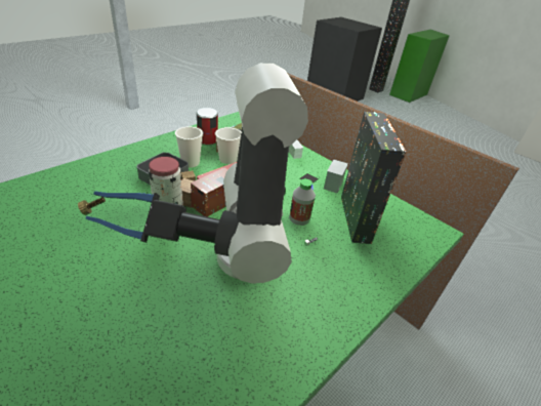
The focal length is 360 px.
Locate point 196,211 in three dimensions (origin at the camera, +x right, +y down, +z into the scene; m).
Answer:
(-0.203, 0.023, 0.966)

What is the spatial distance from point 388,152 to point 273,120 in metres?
0.31

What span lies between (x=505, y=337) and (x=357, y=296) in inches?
46.29

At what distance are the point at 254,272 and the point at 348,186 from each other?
1.551 ft

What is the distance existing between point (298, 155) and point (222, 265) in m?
0.57

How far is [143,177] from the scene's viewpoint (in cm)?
104.0

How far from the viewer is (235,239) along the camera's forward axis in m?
0.62

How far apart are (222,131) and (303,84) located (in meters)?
0.51

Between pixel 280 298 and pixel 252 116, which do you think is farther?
pixel 280 298

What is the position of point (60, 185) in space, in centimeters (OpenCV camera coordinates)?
(-59.9, -5.2, 100.2)

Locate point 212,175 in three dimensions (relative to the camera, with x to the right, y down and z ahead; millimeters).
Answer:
(-158, -74, 963)

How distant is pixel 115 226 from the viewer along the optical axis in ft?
2.19

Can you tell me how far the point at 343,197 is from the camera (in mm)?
1047

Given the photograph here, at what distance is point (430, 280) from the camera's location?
139.9 centimetres

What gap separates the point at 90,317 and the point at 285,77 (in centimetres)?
58.2

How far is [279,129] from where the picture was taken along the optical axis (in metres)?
0.59

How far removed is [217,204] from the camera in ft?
3.15

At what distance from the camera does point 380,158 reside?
0.77 metres

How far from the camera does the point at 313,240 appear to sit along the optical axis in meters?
0.91
